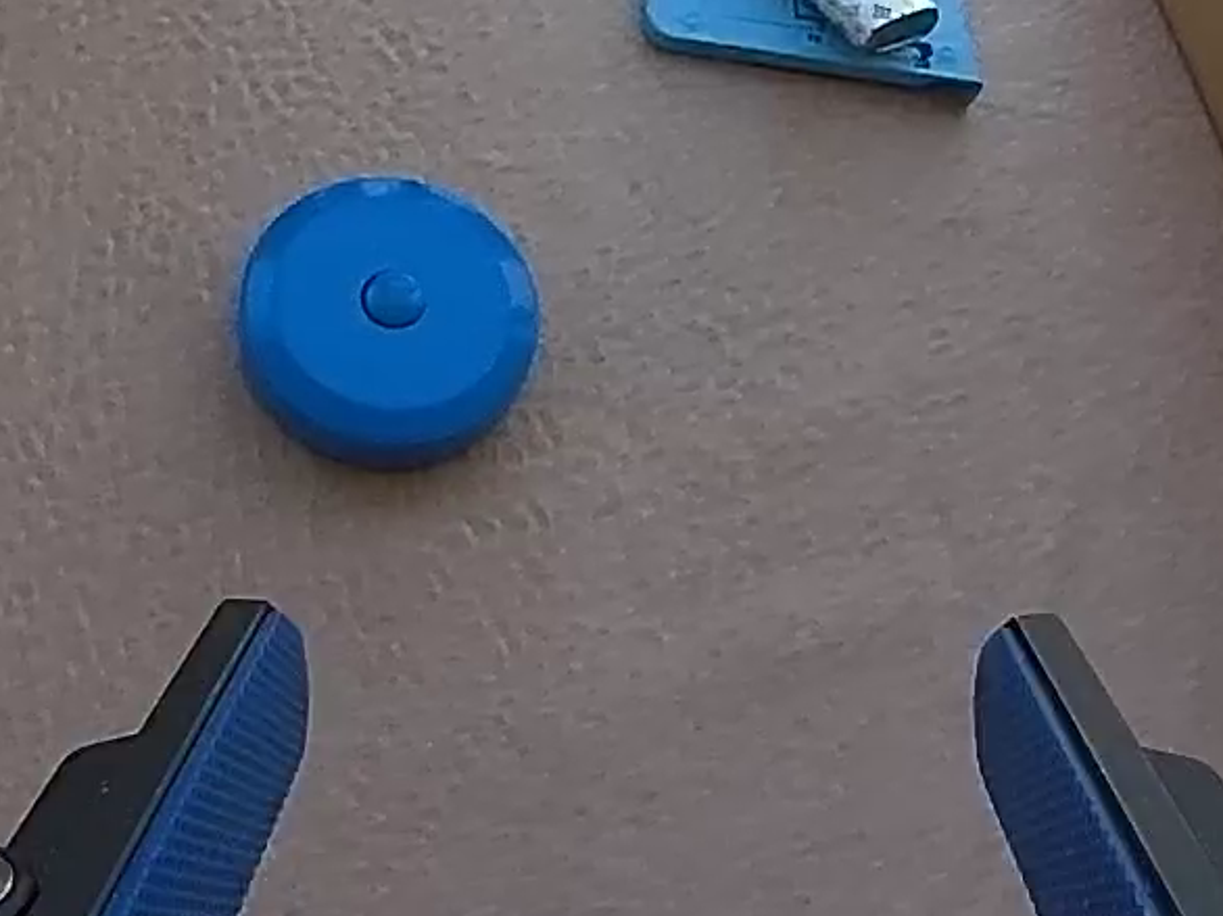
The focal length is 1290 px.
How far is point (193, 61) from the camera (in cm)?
23.3
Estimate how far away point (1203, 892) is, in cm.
7.2
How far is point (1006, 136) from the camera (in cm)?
28.4
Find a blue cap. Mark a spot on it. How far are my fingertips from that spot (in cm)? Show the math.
Where the fingertips would meet: at (640, 619), depth ≈ 13.1 cm
Blue cap: at (385, 305), depth ≈ 20.5 cm
Ahead = object depth - fingertip depth = 20.5 - 13.1 = 7.4 cm
Right of the fingertips ≈ -4.1 cm
Down from the fingertips ≈ -3.1 cm
Total distance = sqrt(ahead^2 + right^2 + down^2) = sqrt(7.4^2 + (-4.1)^2 + (-3.1)^2) = 9.0 cm
